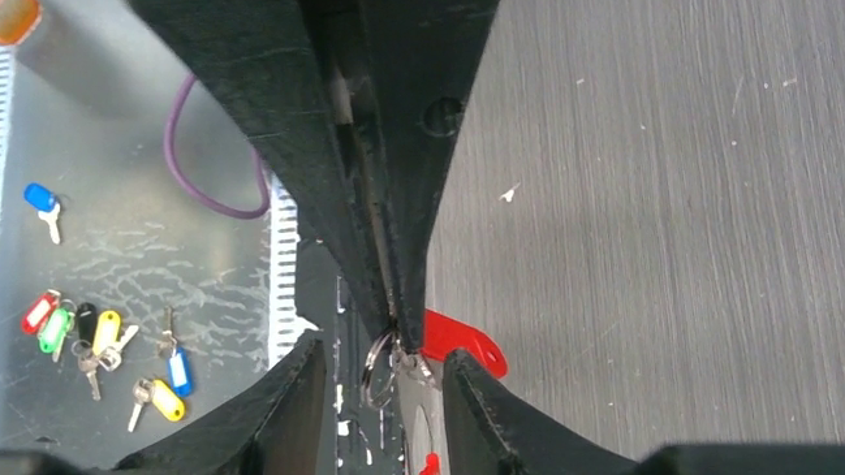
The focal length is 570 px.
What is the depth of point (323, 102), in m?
0.097
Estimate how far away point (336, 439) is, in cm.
50.2
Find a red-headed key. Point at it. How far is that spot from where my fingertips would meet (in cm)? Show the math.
Where the fingertips would meet: pixel (381, 355), depth ≈ 14.9 cm
Red-headed key: pixel (44, 305), depth ≈ 59.0 cm
Forward = object depth - fingertip depth = 59.0 - 14.9 = 44.1 cm
Right of the fingertips ≈ -36.4 cm
Down from the fingertips ≈ 0.1 cm
Distance = sqrt(forward^2 + right^2 + down^2) = sqrt(44.1^2 + (-36.4)^2 + 0.1^2) = 57.2 cm
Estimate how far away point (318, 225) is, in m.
0.126
